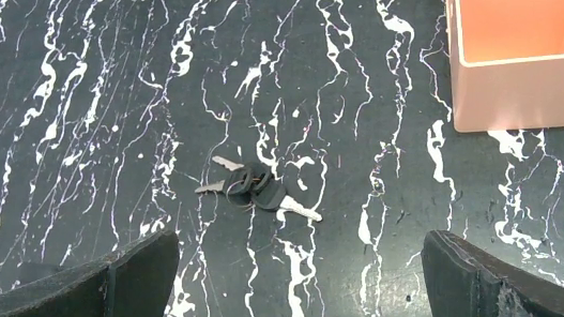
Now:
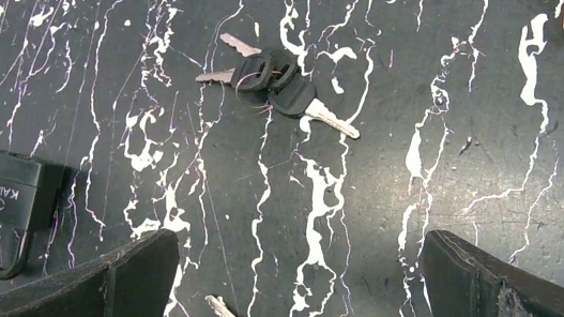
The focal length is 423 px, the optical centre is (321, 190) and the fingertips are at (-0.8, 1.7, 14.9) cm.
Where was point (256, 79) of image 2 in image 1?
[241, 185]
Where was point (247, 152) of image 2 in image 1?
[238, 241]
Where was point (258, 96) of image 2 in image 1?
[243, 198]
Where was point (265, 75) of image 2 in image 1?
[248, 182]
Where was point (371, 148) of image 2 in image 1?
[332, 227]
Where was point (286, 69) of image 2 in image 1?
[263, 176]
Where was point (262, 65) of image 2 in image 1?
[245, 175]
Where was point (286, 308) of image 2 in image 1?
out of view
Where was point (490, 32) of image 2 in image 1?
[406, 136]
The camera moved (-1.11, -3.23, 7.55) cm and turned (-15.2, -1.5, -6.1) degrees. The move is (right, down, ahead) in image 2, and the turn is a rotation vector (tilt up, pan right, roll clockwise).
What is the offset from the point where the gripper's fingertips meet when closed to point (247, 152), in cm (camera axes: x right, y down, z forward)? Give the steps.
Same point in image 1: (238, 241)
Lens distortion: small
Corrected for the turn = (238, 241) rotated by (15.2, 1.5, 6.1) degrees = (250, 120)
Parallax in y = 120 - 152 = -32 px
Pixels from centre = 120 - 190 = -70 px
Depth = (focal length * move down - pixels from centre * move ahead) / parallax = (423 * (-3.23) - (-70) * 7.55) / (-32) = (-1366.29 - (-528.5)) / (-32) = -837.79 / (-32) = 26.2 cm
Right of the camera = (x - centre x) * depth / focal length = (247 - 321) * 26.2 / 423 = -4.6 cm
Down from the camera = (y - centre y) * depth / focal length = (152 - 190) * 26.2 / 423 = -2.4 cm
From the fingertips = (right, down, depth) - fingertips = (-4.6, -2.4, 26.2) - (-0.8, 1.7, 14.9) = (-3.8, -4.1, 11.3) cm
Between the fingers? no
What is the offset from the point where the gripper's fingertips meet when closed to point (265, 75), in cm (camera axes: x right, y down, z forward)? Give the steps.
Same point in image 1: (248, 182)
Lens distortion: small
Corrected for the turn = (248, 182) rotated by (15.2, 1.5, 6.1) degrees = (264, 59)
Parallax in y = 59 - 75 = -16 px
Pixels from centre = 59 - 190 = -131 px
Depth = (focal length * move down - pixels from centre * move ahead) / parallax = (423 * (-3.23) - (-131) * 7.55) / (-16) = (-1366.29 - (-989.05)) / (-16) = -377.24 / (-16) = 23.6 cm
Right of the camera = (x - centre x) * depth / focal length = (265 - 321) * 23.6 / 423 = -3.1 cm
Down from the camera = (y - centre y) * depth / focal length = (75 - 190) * 23.6 / 423 = -6.4 cm
From the fingertips = (right, down, depth) - fingertips = (-3.1, -6.4, 23.6) - (-0.8, 1.7, 14.9) = (-2.3, -8.1, 8.7) cm
Between the fingers? no
